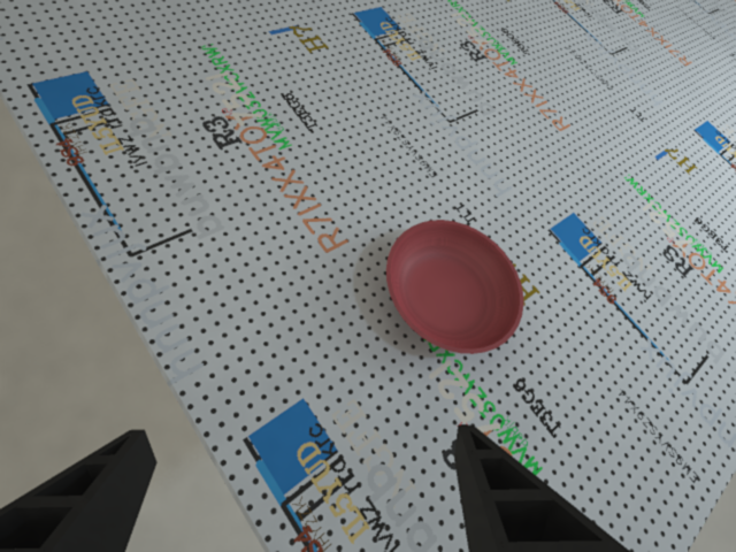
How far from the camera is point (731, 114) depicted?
1.771 ft

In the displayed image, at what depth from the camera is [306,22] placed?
16.17 inches

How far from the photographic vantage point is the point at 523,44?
49.0 centimetres

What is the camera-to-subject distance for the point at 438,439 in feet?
0.873

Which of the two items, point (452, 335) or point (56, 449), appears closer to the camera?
point (452, 335)

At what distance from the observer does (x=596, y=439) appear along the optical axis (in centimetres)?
29.3

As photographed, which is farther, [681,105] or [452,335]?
[681,105]

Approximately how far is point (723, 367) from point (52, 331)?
3.801 feet

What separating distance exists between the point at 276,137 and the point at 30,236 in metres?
1.022

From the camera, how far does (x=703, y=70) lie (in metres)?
0.572

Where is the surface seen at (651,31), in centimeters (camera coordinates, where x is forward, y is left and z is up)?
(58.5, -37.6, 32.4)

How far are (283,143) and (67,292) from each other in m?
0.932

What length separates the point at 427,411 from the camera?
0.893 feet

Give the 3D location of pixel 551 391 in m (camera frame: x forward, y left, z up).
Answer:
(0.301, -0.125, -0.079)

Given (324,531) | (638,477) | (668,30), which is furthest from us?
(668,30)

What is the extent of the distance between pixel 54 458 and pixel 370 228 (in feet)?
3.003

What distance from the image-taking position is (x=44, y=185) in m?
1.115
